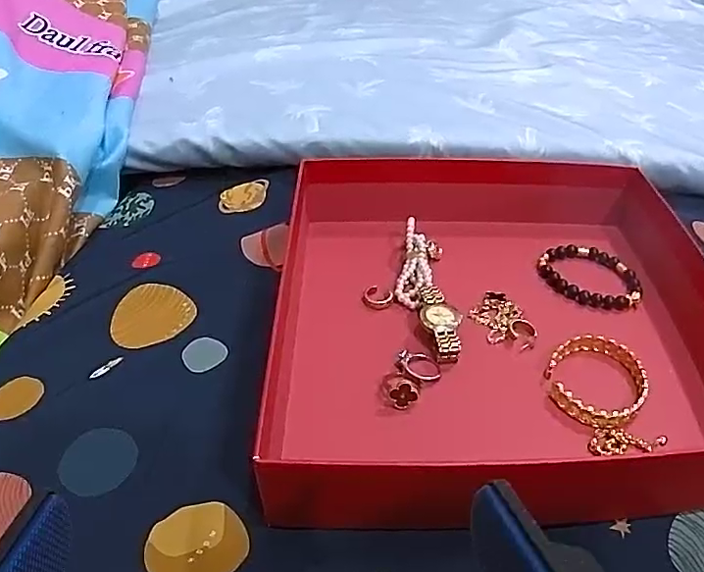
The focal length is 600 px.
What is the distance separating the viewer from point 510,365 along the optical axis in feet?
1.019

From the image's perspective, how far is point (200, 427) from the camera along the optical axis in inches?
11.04

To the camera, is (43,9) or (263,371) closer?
(263,371)

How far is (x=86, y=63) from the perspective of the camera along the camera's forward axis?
50.3cm

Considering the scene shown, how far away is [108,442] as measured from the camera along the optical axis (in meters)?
0.271

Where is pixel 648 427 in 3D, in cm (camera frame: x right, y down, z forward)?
(15.2, 6.8, 27.4)

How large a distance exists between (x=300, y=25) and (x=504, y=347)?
54.3cm

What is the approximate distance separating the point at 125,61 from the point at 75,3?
10.7 cm

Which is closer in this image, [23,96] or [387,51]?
[23,96]

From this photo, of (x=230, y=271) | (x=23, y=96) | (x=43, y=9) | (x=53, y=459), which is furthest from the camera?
(x=43, y=9)

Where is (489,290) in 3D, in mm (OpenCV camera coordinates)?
(84, 2, 360)

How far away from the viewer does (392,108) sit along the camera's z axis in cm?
49.3

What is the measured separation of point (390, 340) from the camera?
32.5 cm

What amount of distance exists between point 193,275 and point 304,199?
8.6 centimetres

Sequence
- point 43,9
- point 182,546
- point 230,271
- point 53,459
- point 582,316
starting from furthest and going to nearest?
point 43,9
point 230,271
point 582,316
point 53,459
point 182,546

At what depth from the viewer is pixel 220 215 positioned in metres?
0.434

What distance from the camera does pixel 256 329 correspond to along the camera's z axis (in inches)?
13.19

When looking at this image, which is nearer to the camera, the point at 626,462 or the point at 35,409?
the point at 626,462

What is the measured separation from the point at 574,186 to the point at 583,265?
0.059 metres

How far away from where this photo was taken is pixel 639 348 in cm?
31.8

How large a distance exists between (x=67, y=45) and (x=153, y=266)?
0.301m

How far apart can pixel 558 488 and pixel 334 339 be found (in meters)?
0.151

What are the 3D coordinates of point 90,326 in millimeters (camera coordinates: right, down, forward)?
(-157, 23, 339)
